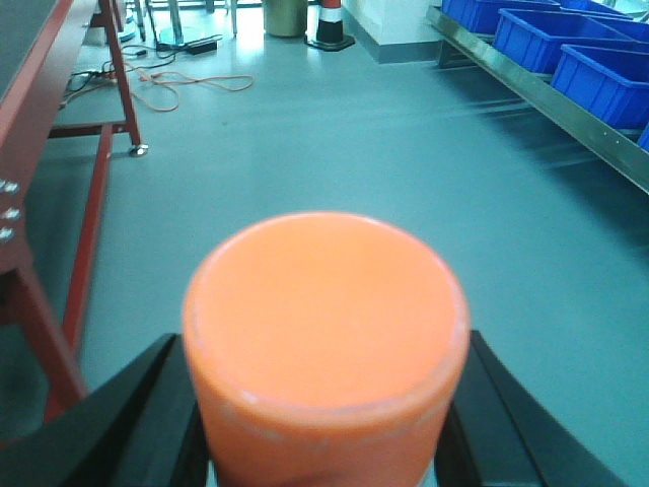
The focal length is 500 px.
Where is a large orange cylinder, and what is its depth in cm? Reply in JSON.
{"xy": [325, 325], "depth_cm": 8.6}
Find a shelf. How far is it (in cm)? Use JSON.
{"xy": [537, 96], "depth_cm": 193.8}
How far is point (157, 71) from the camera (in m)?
2.721
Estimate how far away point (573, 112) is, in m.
1.784
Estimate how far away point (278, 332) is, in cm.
8.4
